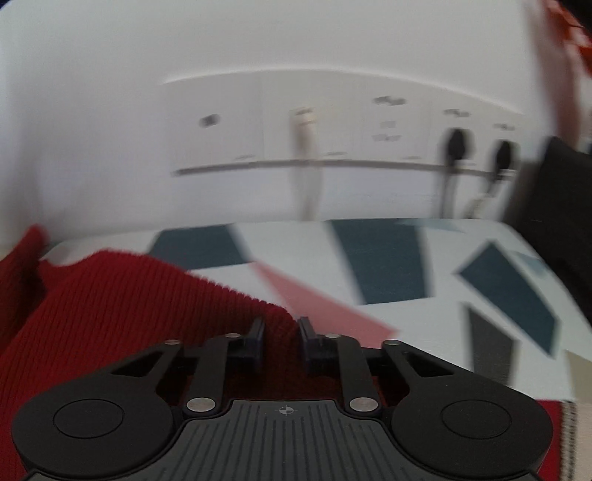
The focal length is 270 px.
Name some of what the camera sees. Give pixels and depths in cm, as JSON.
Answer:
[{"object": "patterned desk", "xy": [388, 259], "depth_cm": 22.4}]

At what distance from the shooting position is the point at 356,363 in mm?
76

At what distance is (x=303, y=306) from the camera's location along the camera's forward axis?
0.606 ft

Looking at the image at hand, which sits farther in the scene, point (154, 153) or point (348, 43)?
point (154, 153)

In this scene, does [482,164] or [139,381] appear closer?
[139,381]

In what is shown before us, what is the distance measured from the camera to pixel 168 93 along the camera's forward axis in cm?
20.6

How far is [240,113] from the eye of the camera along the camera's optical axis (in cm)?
22.6

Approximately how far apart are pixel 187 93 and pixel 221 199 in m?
0.115

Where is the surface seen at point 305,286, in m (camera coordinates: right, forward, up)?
(0.014, 0.200, -0.021)

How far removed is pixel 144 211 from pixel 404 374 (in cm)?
28.9

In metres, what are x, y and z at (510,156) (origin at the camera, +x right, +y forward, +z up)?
(0.296, 0.252, 0.132)

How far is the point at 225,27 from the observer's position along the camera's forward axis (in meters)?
0.176

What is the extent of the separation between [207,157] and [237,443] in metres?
0.251

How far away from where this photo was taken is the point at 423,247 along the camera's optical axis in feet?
0.779

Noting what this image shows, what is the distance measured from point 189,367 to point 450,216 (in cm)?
33.9

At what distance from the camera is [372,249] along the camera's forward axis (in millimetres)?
235

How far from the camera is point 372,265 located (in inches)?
8.55

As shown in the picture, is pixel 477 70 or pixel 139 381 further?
pixel 477 70
